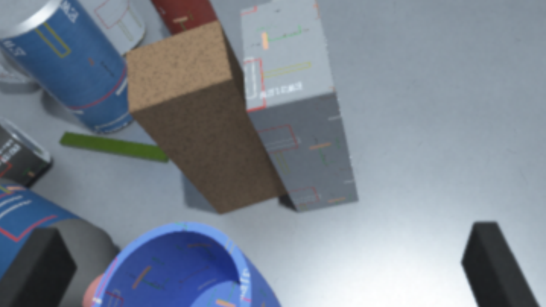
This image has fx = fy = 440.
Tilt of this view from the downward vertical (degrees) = 36°
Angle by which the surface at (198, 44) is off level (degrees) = 0°
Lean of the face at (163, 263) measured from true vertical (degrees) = 1°
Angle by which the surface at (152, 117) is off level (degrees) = 90°
